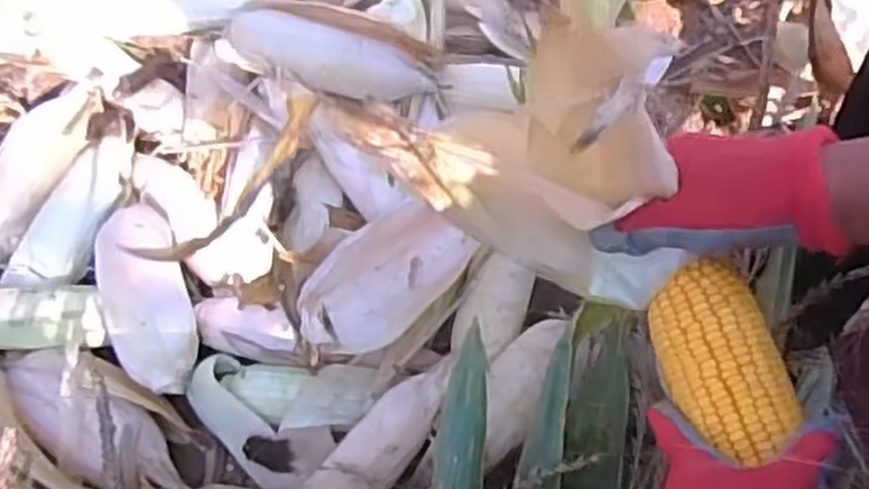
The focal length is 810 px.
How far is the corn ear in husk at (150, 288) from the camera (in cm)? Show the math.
Endpoints: (123, 206), (167, 394)
Physical size ≈ 17.3 cm
Apparent size = √((167 - 123)² + (394 - 206)²) = 193 px
Depth = focal length · physical size / apparent size = 810 · 17.3 / 193 = 72.6 cm
